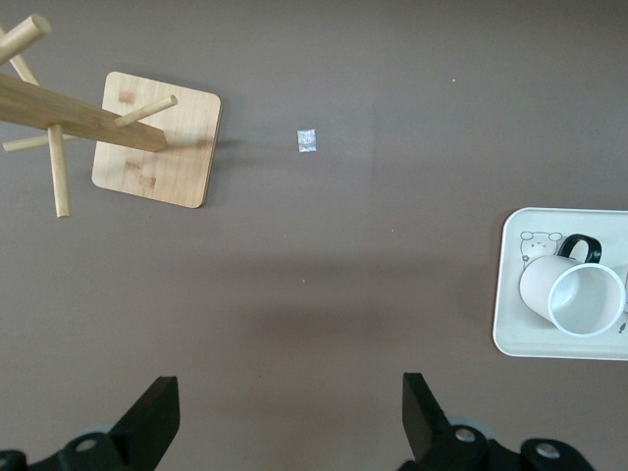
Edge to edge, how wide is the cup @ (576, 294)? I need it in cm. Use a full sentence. Edge to edge, the cup @ (576, 294) spans 9.9 centimetres.
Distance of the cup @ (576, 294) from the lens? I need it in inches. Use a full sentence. Measured from the camera, the cup @ (576, 294) is 21.8 inches away.
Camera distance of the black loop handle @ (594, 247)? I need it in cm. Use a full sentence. The black loop handle @ (594, 247) appears at a camera distance of 51.3 centimetres.
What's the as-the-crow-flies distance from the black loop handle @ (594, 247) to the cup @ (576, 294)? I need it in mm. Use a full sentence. The straight-line distance between the black loop handle @ (594, 247) and the cup @ (576, 294) is 81 millimetres.
